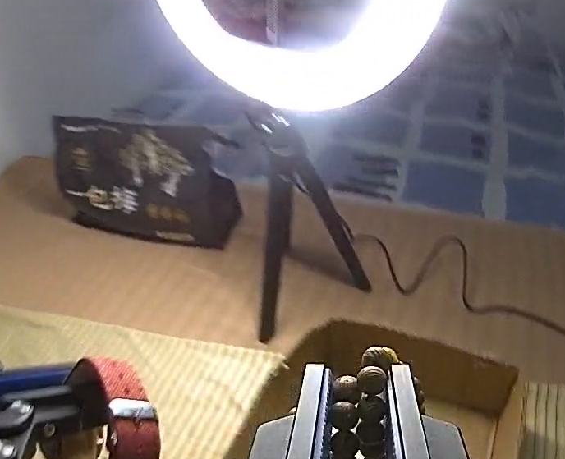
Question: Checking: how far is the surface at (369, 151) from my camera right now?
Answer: ~0.771m

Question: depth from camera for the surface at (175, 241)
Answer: ~0.594m

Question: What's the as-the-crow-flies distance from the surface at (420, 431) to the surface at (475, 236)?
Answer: ~0.512m

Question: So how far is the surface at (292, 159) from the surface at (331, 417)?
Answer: ~0.323m

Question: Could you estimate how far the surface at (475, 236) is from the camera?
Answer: ~0.560m

